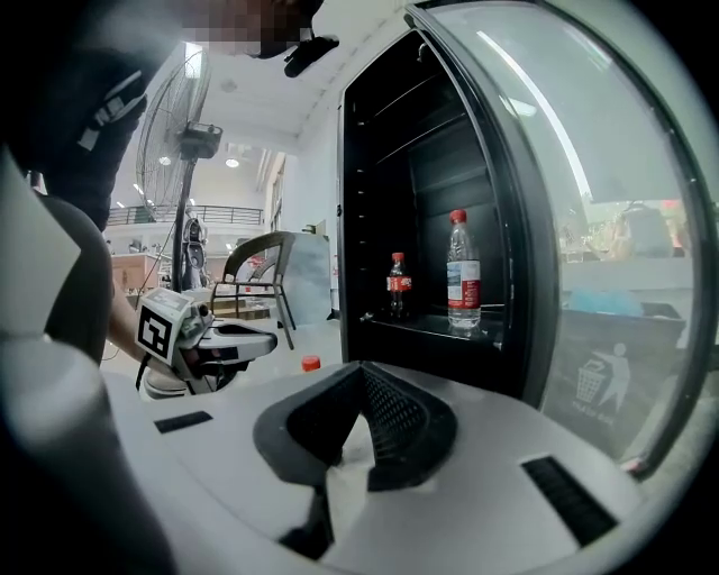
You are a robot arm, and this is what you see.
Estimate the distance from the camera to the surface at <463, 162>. about 1.4 feet
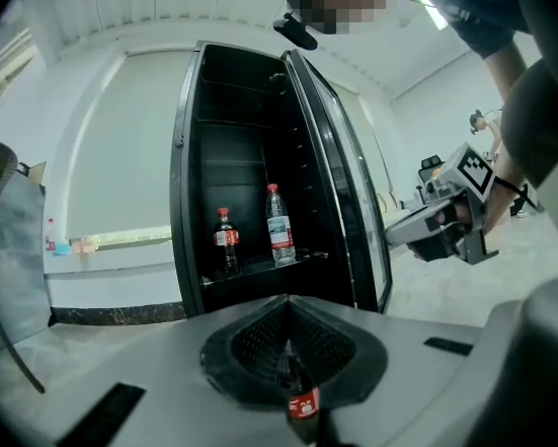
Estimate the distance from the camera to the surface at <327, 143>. about 1.2 feet
